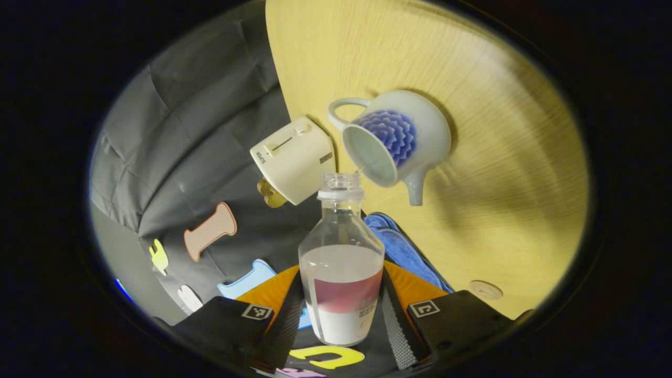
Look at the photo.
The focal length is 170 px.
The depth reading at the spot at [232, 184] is 511 mm.
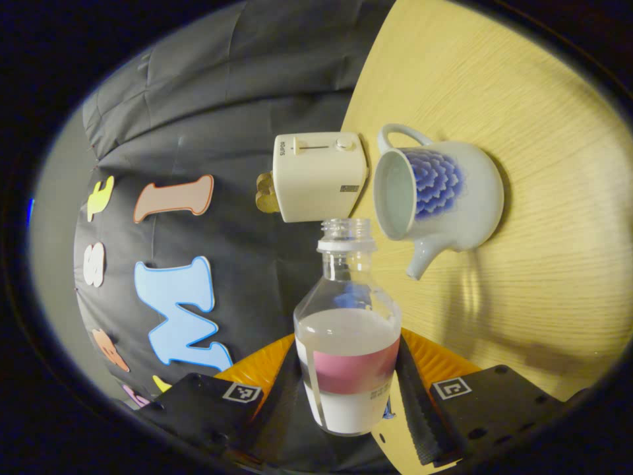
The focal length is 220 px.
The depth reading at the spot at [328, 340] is 93 mm.
